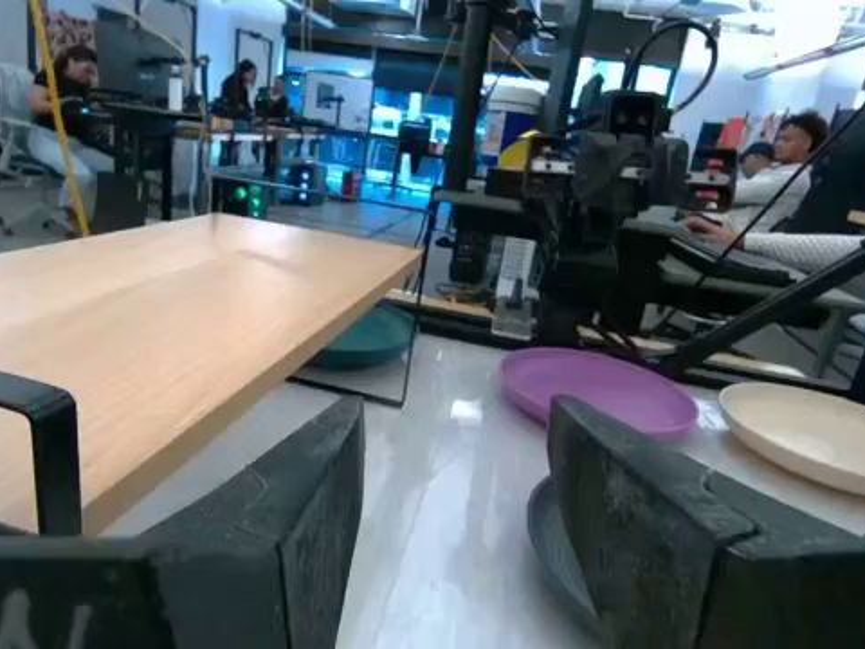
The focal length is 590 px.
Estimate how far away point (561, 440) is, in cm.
9.7
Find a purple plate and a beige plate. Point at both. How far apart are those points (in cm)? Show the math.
Purple plate: at (626, 390), depth ≈ 62.1 cm
Beige plate: at (838, 442), depth ≈ 57.4 cm
Difference across the image ≈ 20.1 cm
Depth difference = 62.1 − 57.4 = 4.7 cm
Total distance = √(difference across the image² + depth difference²) = √(20.1² + 4.7²) = 20.6 cm
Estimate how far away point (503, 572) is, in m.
0.356
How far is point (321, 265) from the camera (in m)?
0.403
